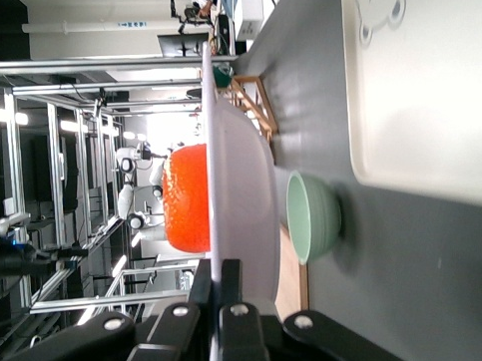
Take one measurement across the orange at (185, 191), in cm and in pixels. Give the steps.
Actual span ≈ 5.9 cm
Edges: (183, 146), (188, 251)
Apparent span = √((188 − 183)² + (251 − 146)²) = 105 px
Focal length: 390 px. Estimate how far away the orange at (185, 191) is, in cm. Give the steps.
Distance from the camera = focal length × actual span / apparent span = 390 × 5.9 / 105 = 21.9 cm
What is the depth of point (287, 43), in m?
0.81
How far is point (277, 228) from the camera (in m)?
0.18
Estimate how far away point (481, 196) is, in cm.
27.0
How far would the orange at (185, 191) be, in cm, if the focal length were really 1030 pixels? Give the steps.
Distance from the camera = focal length × actual span / apparent span = 1030 × 5.9 / 105 = 57.9 cm
